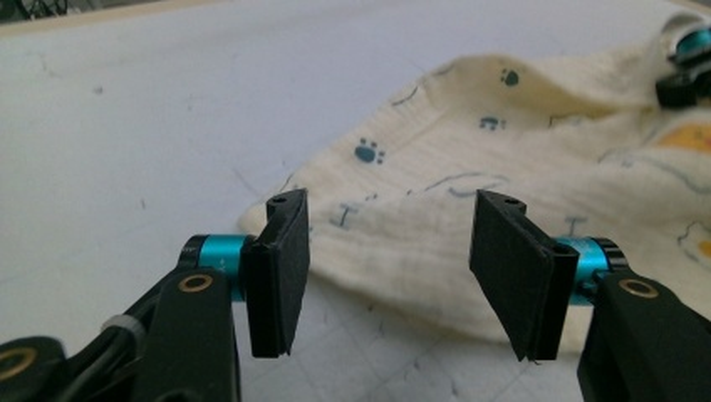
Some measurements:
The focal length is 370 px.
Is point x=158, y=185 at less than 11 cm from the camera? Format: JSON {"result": false}
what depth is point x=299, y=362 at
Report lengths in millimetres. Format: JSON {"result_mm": 123}
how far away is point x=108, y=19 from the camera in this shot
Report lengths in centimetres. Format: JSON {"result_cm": 27.4}
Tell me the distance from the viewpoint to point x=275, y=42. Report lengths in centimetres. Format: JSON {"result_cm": 26.5}
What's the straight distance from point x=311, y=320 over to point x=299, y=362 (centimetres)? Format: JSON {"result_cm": 1.5}
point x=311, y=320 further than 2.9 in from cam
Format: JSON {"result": true}
